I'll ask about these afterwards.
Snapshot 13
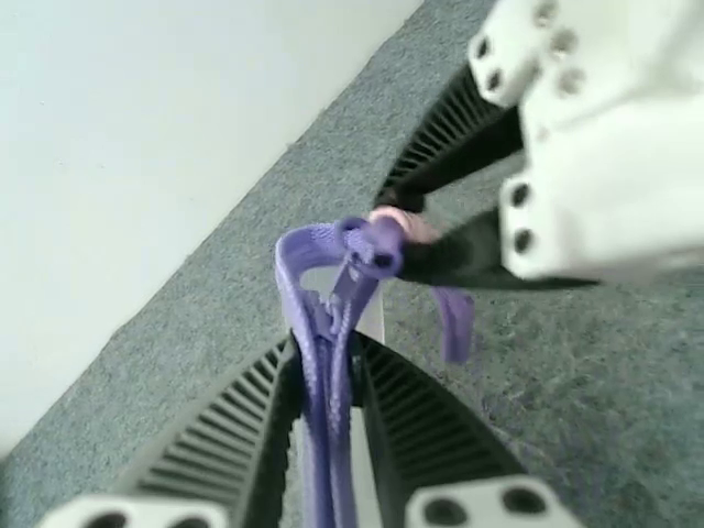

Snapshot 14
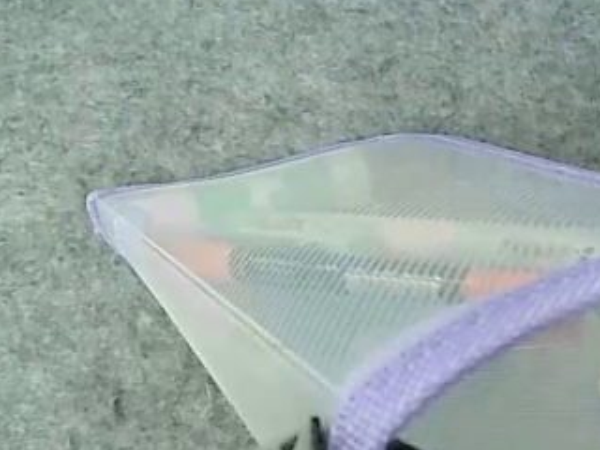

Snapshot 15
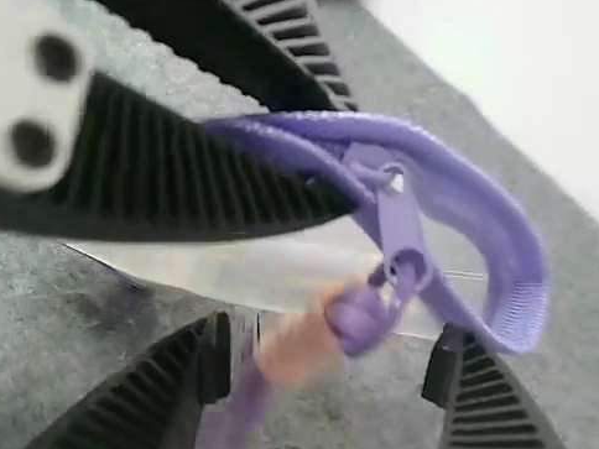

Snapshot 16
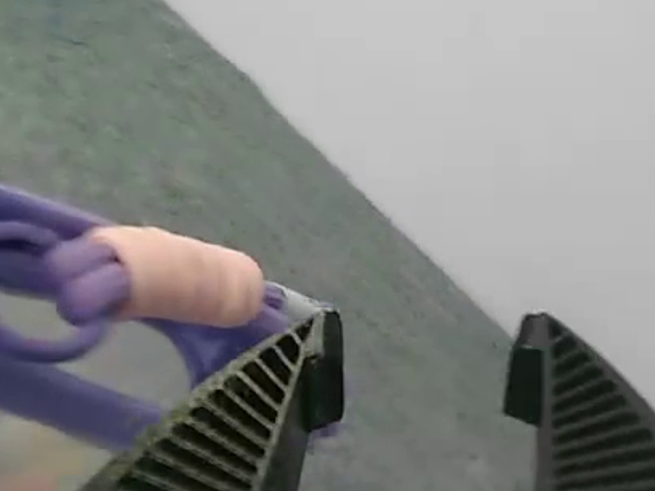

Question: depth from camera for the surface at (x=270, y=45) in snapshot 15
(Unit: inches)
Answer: around 4.3 inches

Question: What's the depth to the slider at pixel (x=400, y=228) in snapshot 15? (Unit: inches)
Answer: around 5.0 inches

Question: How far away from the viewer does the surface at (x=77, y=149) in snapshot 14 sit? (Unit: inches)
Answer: around 12.7 inches

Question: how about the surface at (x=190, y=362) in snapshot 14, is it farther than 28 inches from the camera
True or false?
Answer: false

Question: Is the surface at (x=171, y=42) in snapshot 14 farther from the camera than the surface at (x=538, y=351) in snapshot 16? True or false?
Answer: true

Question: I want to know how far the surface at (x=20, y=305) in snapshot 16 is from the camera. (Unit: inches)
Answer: around 14.2 inches

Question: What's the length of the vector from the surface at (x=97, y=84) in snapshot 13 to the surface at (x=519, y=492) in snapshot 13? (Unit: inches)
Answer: around 17.9 inches

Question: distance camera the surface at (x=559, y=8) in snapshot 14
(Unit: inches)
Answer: around 14.0 inches

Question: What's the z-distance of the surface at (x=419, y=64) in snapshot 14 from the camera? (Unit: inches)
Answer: around 13.5 inches

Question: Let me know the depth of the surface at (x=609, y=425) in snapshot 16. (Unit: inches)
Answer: around 3.8 inches

